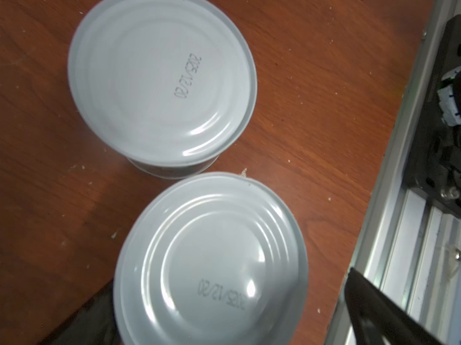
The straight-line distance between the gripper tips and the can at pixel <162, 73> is 90mm.
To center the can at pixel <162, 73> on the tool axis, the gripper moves 31mm left and 76mm up.
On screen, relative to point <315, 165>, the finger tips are lower.
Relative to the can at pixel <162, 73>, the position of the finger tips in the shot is lower.
